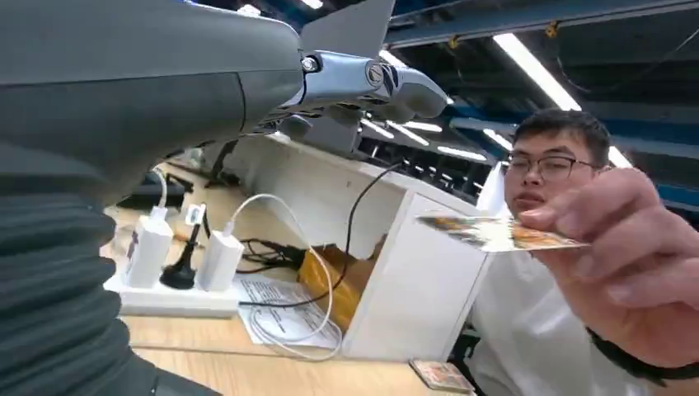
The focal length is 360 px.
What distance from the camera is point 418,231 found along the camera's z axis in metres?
0.478
